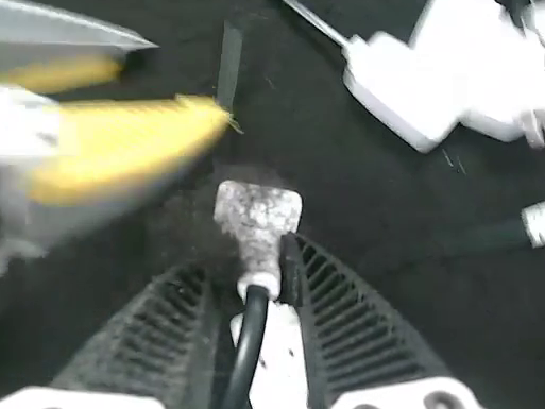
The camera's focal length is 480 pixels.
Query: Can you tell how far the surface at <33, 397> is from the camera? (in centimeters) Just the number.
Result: 7.7
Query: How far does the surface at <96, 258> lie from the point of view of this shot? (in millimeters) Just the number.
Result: 213
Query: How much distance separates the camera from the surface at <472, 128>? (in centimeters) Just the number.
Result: 23.2
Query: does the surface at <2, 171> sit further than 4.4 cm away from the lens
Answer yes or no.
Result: yes
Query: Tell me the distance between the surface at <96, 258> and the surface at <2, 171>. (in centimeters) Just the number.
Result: 12.0
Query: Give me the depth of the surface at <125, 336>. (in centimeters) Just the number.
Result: 9.4
